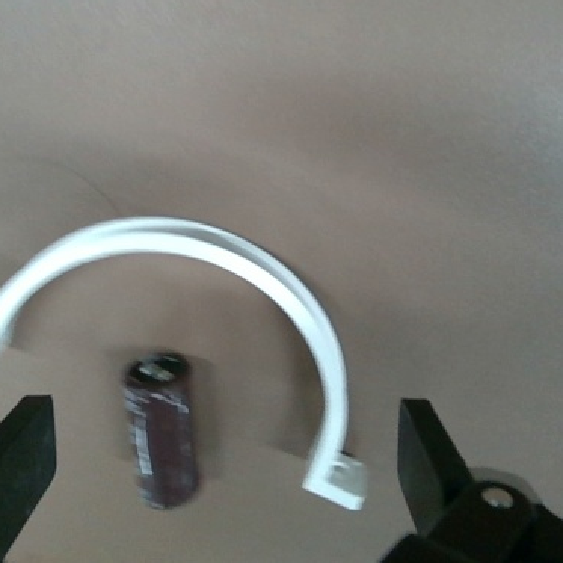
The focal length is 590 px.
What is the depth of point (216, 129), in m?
0.237
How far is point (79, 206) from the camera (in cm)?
24.9
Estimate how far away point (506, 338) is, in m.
0.257
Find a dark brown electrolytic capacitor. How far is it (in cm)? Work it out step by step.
Position in the image: (156, 379)
Edge pixels: (155, 353), (166, 507)
Span in pixels = sqrt((166 - 155)^2 + (507 - 353)^2) = 154 px
Physical span: about 6.7 cm
Depth = focal length * physical span / span in pixels = 590 * 6.7 / 154 = 25.7 cm
